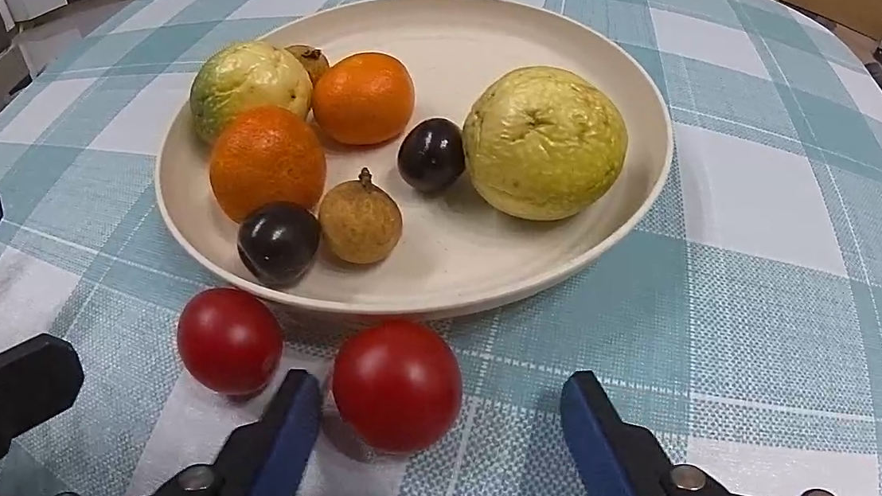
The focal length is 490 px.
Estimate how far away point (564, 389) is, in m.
0.112
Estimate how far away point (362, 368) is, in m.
0.104
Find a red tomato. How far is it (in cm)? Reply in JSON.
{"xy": [396, 378], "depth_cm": 10.2}
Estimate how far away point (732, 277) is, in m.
0.147
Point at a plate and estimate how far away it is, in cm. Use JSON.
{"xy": [462, 255], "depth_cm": 15.3}
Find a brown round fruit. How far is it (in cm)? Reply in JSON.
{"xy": [360, 220], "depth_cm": 13.5}
